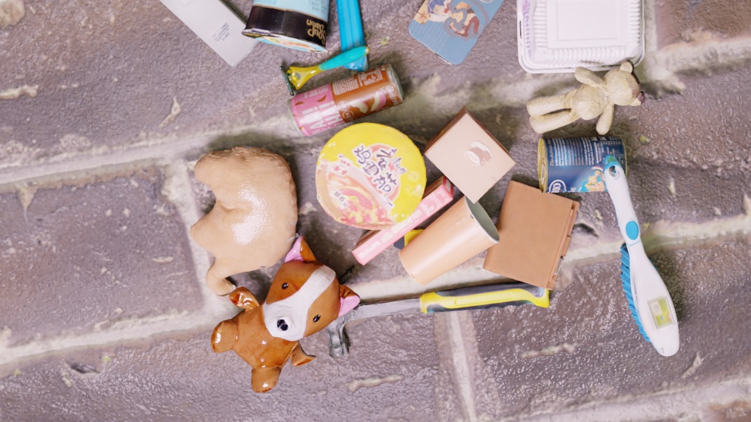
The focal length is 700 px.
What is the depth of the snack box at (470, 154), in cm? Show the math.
Edges: (442, 129), (496, 183)
Actual span ~ 10.1 cm
Apparent span = sqrt((496 - 442)**2 + (183 - 129)**2) = 76 px
Distance from the camera = focal length * actual span / apparent span = 700 * 10.1 / 76 = 93.0 cm
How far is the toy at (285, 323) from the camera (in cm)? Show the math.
Edges: (213, 350), (315, 256)
Actual span ~ 18.5 cm
Apparent span = sqrt((315 - 213)**2 + (350 - 256)**2) = 139 px
Distance from the camera = focal length * actual span / apparent span = 700 * 18.5 / 139 = 93.2 cm
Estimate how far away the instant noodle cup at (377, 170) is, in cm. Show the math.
Edges: (315, 176), (426, 176)
Actual span ~ 14.6 cm
Apparent span = 426 - 315 = 111 px
Distance from the camera = focal length * actual span / apparent span = 700 * 14.6 / 111 = 92.1 cm
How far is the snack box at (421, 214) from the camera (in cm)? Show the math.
Edges: (355, 257), (453, 184)
Actual span ~ 16.6 cm
Apparent span = sqrt((453 - 355)**2 + (257 - 184)**2) = 122 px
Distance from the camera = focal length * actual span / apparent span = 700 * 16.6 / 122 = 95.2 cm
